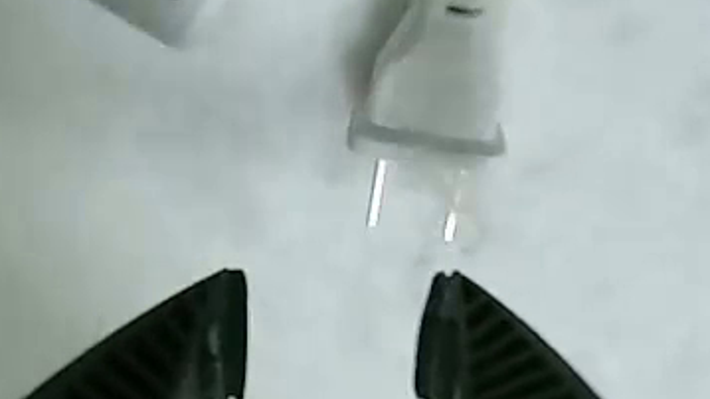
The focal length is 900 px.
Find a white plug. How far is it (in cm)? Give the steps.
Position in the image: (430, 111)
Edge pixels: (384, 48), (498, 98)
Span in pixels = sqrt((498 - 384)^2 + (98 - 48)^2) = 124 px
Actual span ≈ 2.0 cm
Depth = focal length * actual span / span in pixels = 900 * 2.0 / 124 = 14.5 cm
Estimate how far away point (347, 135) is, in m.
0.147
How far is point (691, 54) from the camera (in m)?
0.132
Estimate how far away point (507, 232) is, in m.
0.156
